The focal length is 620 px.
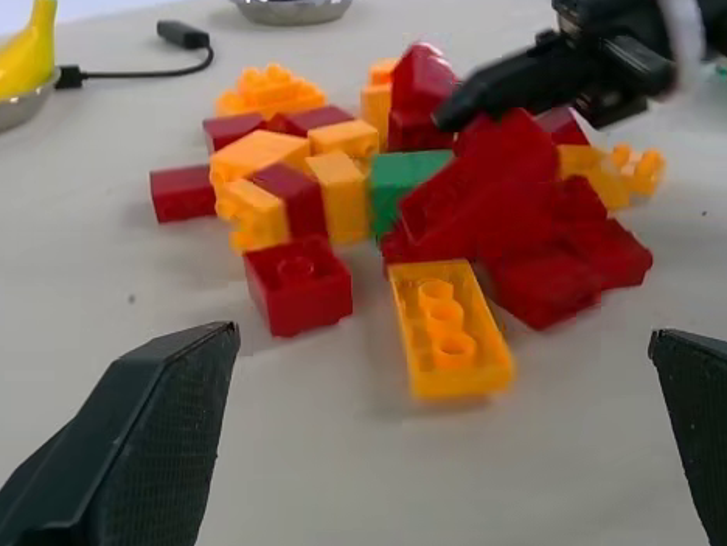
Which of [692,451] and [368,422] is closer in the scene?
[692,451]

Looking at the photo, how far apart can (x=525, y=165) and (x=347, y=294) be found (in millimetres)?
91

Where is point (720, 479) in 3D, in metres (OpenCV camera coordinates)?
(0.047, 0.027, 0.076)

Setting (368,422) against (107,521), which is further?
(368,422)

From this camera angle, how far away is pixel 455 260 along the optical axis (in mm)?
262

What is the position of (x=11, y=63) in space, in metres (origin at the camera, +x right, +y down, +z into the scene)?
(-0.230, -0.137, 0.421)

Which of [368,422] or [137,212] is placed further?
[137,212]

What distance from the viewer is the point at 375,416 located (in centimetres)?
22.1

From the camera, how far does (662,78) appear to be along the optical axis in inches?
10.18

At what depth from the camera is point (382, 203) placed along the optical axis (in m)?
0.29

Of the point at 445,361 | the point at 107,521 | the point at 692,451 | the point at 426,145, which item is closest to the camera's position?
the point at 107,521

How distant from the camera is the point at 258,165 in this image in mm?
303

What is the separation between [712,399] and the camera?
81 mm

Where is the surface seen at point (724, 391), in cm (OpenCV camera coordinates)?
(4.9, 1.6, 7.9)

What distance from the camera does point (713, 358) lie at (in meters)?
0.08

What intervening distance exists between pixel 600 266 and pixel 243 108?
0.26m

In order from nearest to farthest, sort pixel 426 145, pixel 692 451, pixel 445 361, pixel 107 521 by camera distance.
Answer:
1. pixel 107 521
2. pixel 692 451
3. pixel 445 361
4. pixel 426 145

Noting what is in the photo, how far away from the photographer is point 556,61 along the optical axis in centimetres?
29.3

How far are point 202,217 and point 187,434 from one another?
0.28 meters

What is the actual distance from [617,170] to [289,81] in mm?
218

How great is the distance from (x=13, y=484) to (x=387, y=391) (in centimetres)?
17.8

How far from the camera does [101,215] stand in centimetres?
35.3

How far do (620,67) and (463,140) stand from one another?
79 mm
